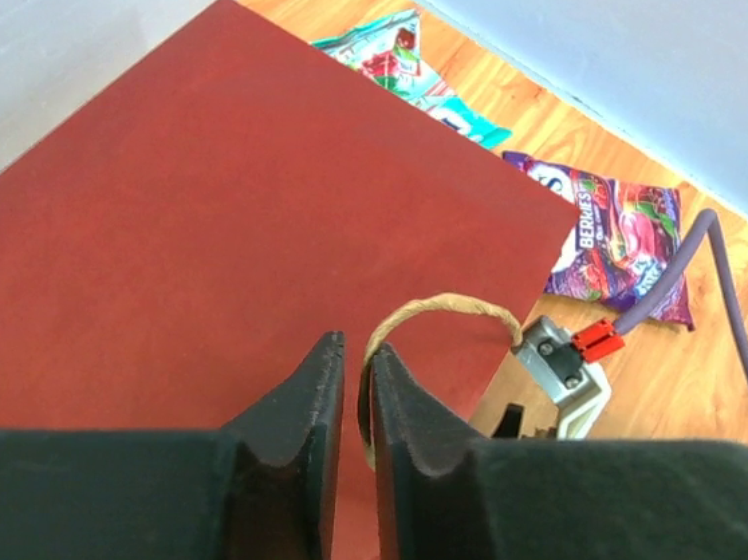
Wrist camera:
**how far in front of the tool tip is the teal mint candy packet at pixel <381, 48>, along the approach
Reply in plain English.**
In the gripper's forward direction, the gap from the tips to the teal mint candy packet at pixel <381, 48> measures 36 centimetres.

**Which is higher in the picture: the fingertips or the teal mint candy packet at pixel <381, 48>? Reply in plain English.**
In the picture, the teal mint candy packet at pixel <381, 48> appears higher than the fingertips.

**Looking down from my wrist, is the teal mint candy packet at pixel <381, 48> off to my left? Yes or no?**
no

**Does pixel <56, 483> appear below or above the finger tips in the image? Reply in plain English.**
Pixel <56, 483> appears below the finger tips in the image.

